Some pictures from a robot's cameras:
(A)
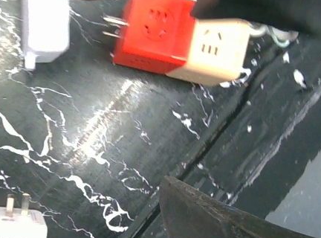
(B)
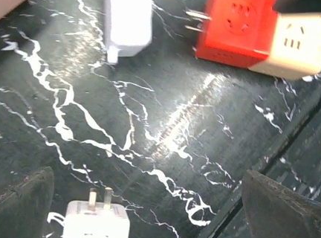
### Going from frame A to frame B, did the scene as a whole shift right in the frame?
Yes

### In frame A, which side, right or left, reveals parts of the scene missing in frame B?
Right

